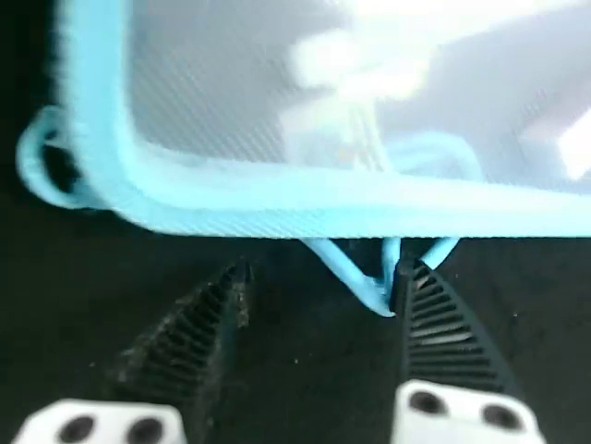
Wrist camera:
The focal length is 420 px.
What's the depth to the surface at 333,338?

Looks like 6.2 inches.

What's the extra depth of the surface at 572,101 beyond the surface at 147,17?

1.7 inches, approximately.

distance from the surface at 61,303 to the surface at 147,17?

About 3.4 inches, straight-line.

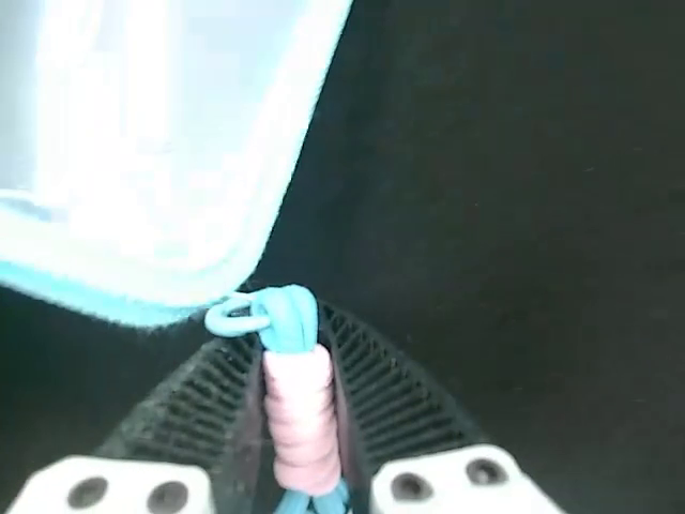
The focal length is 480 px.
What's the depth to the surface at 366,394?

Looks like 3.9 inches.

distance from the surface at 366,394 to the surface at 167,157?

About 5.1 inches, straight-line.

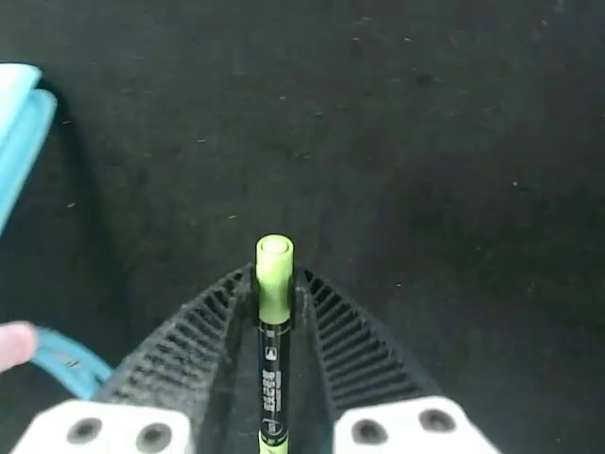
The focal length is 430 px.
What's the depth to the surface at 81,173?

Looks like 9.0 inches.

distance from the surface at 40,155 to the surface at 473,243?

About 9.1 inches, straight-line.

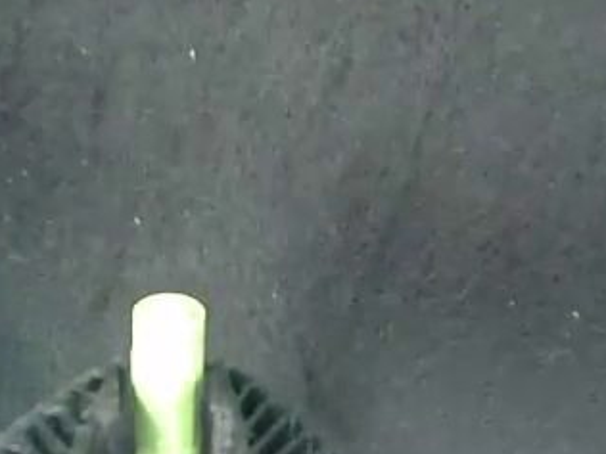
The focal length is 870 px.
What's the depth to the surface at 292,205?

Looks like 6.7 inches.

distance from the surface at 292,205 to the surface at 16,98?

About 2.3 inches, straight-line.

